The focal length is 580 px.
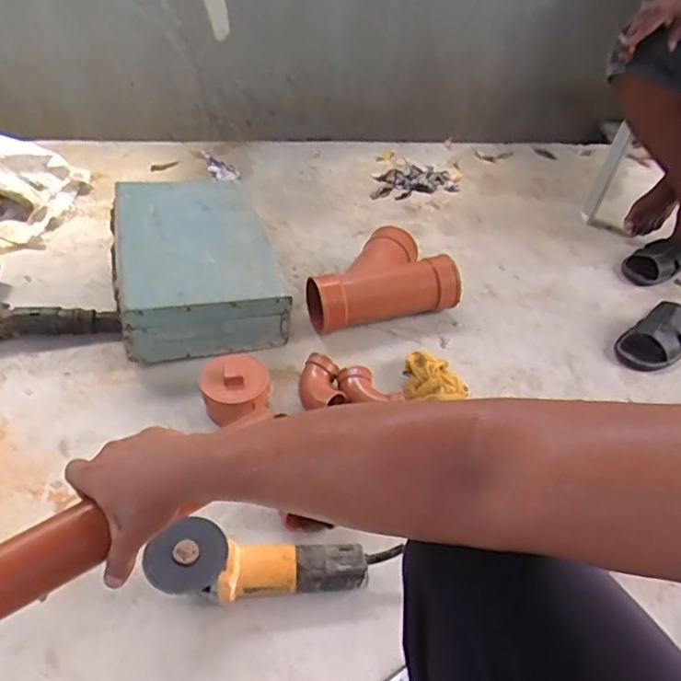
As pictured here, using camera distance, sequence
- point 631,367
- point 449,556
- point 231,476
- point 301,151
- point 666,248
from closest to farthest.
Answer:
point 449,556 → point 231,476 → point 631,367 → point 666,248 → point 301,151

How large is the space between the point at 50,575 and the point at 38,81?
177.6 cm

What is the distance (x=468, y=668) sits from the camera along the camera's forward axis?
341 millimetres

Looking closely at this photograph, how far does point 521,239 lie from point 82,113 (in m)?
1.427

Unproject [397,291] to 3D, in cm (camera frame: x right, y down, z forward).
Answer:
(10.7, -9.3, 110.0)

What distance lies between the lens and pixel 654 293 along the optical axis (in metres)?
1.155

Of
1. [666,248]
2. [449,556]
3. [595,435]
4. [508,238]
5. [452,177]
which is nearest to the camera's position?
[595,435]

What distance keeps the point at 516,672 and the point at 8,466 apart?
2.681ft

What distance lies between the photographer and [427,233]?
134.4cm

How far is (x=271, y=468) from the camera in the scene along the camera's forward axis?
40.4 centimetres

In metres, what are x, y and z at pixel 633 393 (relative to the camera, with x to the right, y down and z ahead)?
(0.505, 0.091, 1.001)

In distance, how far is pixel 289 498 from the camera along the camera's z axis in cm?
41.0

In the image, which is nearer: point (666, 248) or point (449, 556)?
point (449, 556)

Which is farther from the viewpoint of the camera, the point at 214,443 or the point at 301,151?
the point at 301,151

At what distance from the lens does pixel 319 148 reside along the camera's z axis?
164.5 centimetres

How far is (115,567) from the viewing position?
1.587 feet

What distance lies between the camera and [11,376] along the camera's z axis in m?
1.016

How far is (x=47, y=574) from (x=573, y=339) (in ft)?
3.101

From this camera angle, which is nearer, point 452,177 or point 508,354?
point 508,354

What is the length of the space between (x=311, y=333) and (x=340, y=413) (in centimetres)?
71.3

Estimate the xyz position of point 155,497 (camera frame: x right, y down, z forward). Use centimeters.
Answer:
(-14.5, 12.3, 45.3)

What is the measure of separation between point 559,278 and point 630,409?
95.3cm

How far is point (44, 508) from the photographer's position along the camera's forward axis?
83.4 cm
